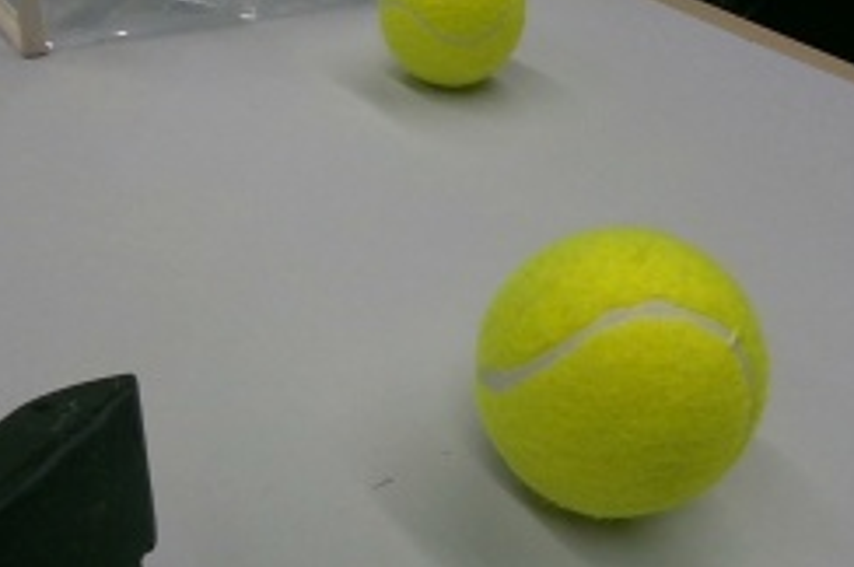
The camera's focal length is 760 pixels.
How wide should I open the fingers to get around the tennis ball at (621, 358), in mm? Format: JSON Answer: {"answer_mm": 61}
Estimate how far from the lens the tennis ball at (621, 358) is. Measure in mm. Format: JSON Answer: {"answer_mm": 147}
